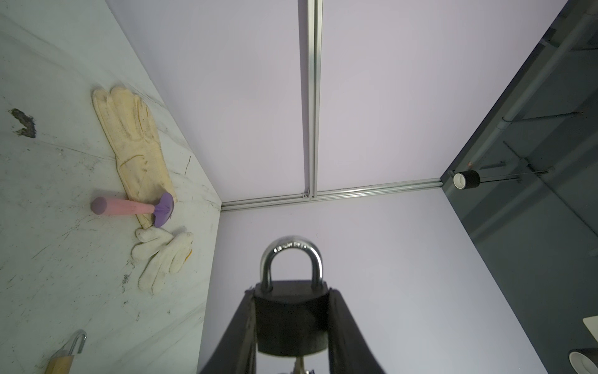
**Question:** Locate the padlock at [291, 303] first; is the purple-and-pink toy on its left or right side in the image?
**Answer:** left

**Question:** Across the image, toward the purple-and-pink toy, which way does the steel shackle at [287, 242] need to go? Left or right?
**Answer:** left

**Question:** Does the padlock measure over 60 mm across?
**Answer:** Nope.

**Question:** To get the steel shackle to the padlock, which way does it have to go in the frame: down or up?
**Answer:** down

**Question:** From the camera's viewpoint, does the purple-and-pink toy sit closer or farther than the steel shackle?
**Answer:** farther

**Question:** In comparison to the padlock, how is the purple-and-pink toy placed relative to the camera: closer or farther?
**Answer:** farther

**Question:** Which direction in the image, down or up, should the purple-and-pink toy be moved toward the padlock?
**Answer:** down

